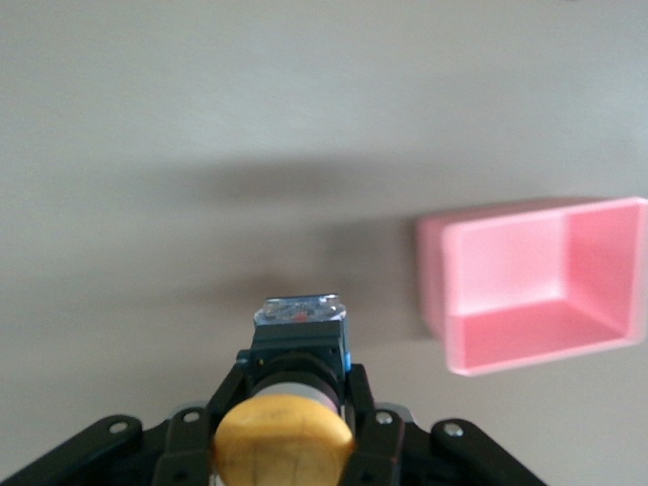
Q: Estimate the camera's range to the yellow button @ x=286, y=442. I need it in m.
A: 0.097
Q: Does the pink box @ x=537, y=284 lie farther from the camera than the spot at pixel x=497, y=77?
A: yes
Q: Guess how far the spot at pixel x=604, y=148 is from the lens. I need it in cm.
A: 32.4
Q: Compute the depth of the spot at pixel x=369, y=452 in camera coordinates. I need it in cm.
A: 9.6
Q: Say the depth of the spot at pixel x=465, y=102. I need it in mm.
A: 298
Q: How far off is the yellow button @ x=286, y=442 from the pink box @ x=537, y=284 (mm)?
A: 316
